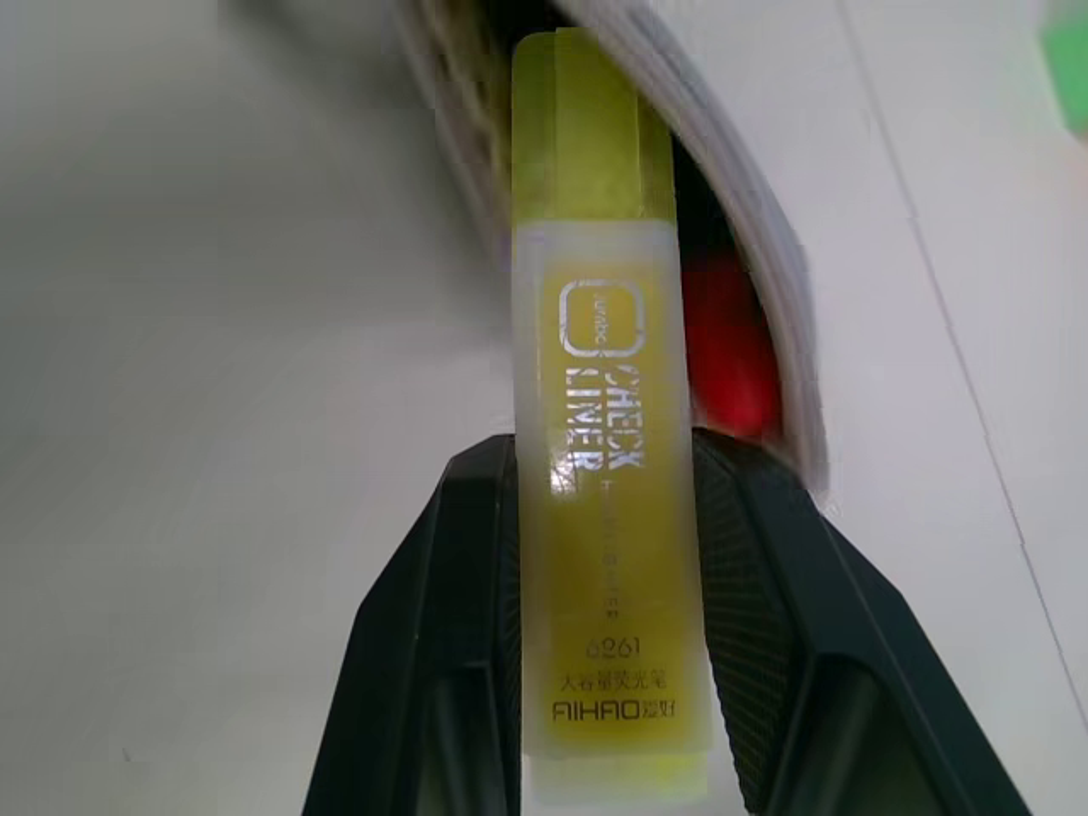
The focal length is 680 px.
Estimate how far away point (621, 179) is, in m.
0.095
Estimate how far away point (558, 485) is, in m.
0.087
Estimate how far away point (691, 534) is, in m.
0.087
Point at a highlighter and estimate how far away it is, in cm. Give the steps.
Position in the image: (594, 424)
Endpoints: (516, 416), (690, 412)
Apparent size = √((690 − 516)² + (416 − 412)²) = 174 px
Real size ≈ 2.3 cm
Distance from the camera = focal length × real size ÷ apparent size = 680 × 2.3 ÷ 174 = 9.0 cm
